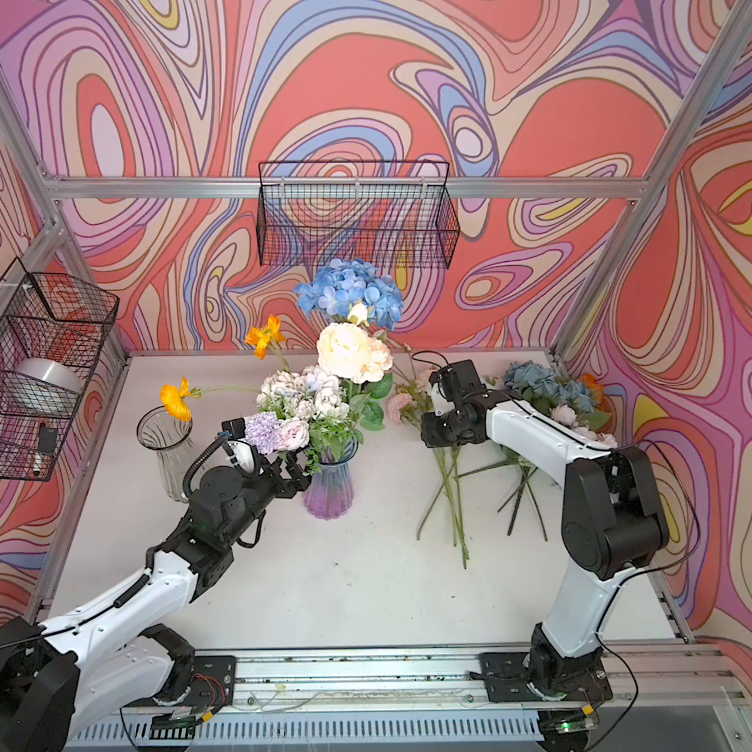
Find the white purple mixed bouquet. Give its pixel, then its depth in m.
(304, 410), 0.703 m
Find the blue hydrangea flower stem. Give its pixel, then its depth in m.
(339, 285), 0.688 m
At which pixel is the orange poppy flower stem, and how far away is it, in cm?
(264, 338), 69.6 cm
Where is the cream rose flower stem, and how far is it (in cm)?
(351, 355), 63.8 cm
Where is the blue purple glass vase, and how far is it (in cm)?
(328, 494), 88.2 cm
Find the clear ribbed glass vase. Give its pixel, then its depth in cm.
(170, 434), 84.6 cm
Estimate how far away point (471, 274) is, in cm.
112.2
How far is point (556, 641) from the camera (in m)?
0.642
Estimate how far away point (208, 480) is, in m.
0.613
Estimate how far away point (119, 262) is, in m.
1.066
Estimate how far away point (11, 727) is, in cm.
39.8
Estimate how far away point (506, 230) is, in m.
1.040
